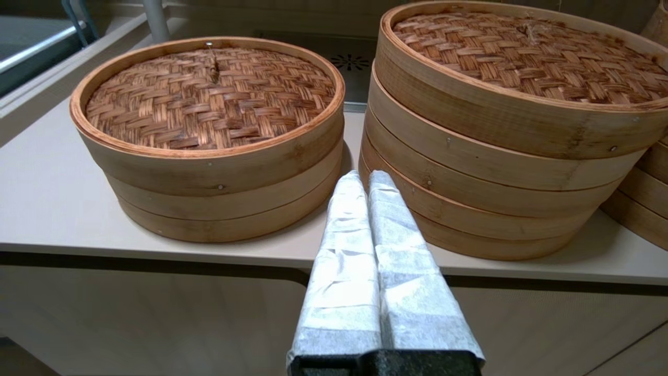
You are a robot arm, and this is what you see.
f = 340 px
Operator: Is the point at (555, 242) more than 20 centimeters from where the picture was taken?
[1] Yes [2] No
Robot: 1
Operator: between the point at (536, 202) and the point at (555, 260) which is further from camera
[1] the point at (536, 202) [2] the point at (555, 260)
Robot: 2
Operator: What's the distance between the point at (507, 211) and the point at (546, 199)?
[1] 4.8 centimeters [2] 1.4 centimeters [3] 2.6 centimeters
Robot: 3
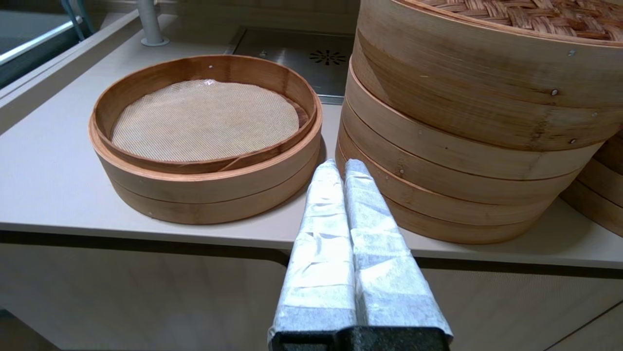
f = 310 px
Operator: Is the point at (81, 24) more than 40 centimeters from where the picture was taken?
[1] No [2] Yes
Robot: 2
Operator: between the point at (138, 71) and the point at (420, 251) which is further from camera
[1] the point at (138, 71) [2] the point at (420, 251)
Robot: 1
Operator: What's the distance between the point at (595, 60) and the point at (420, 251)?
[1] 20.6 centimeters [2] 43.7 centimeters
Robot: 1
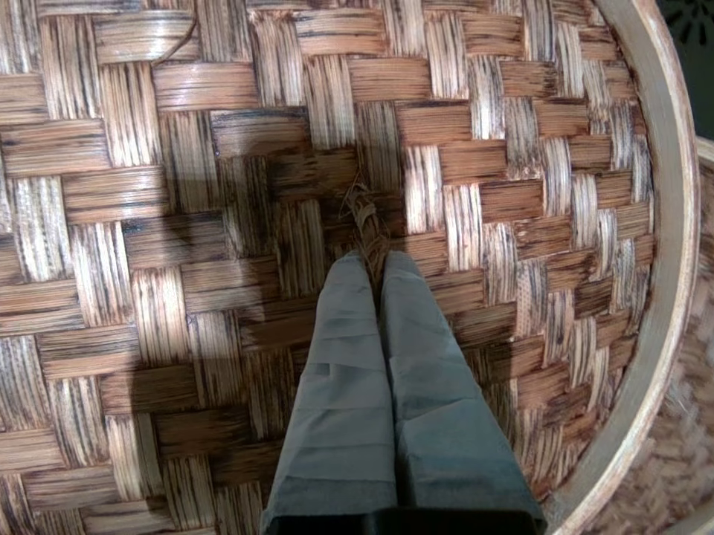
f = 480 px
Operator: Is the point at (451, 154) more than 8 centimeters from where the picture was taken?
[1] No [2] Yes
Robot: 2
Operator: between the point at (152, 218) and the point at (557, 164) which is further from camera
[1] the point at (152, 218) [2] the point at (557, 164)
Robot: 2
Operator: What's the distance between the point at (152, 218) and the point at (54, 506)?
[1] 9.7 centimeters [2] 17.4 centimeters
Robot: 1
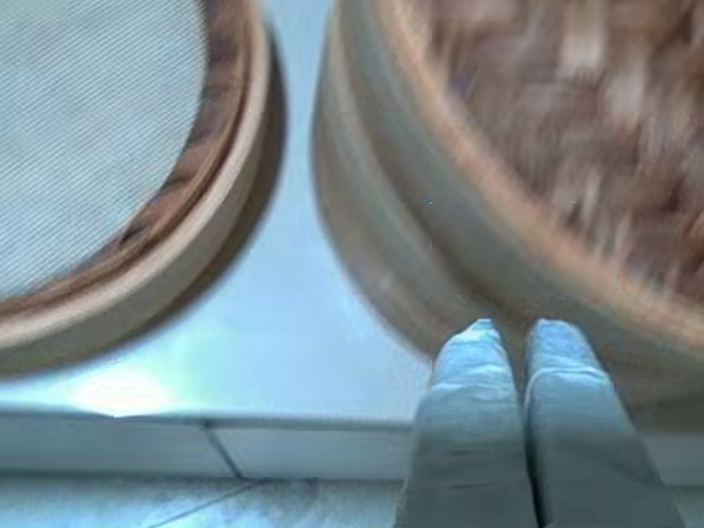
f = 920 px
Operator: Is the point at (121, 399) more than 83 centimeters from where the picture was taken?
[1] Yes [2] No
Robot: 2
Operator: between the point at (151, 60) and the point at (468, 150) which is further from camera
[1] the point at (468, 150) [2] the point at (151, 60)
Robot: 2
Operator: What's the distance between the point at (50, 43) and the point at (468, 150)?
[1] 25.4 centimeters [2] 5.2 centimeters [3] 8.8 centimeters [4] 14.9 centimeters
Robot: 1
